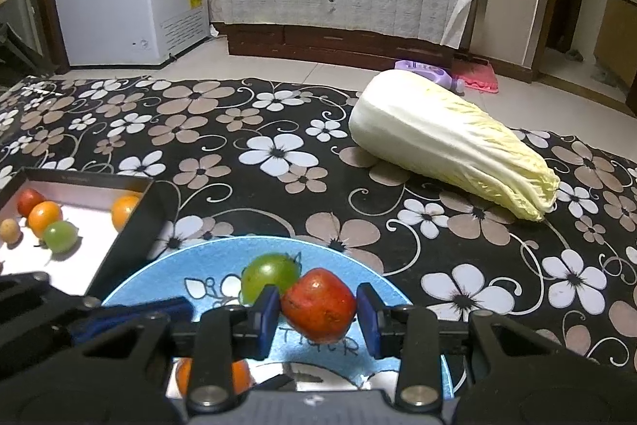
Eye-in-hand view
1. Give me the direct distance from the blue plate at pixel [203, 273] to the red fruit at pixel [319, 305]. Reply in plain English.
approx 4.5 in
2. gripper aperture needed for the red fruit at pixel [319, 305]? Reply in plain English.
1.1 in or so.
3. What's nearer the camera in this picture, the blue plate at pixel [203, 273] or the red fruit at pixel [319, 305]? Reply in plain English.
Pretty sure it's the red fruit.
